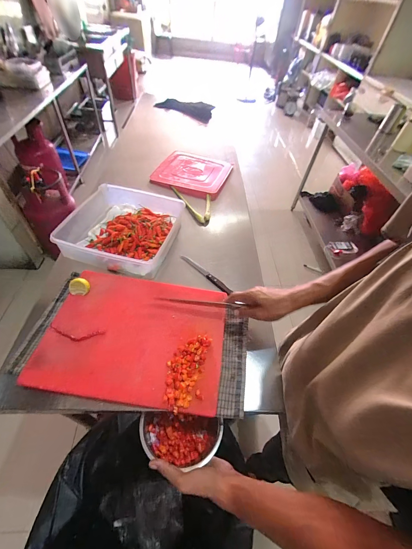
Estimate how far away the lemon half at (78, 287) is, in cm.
59.9
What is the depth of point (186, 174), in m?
1.045
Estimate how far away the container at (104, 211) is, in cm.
74.6
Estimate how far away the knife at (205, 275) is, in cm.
70.3
